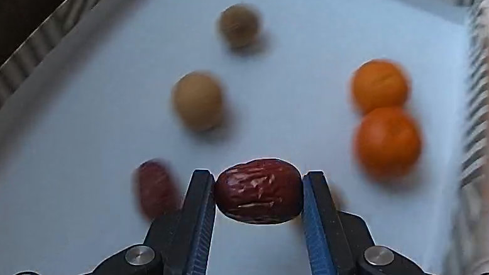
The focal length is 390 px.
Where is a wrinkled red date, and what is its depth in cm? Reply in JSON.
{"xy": [258, 198], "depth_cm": 11.4}
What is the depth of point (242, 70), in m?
0.21
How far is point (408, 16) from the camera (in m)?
0.25
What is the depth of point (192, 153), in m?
0.18
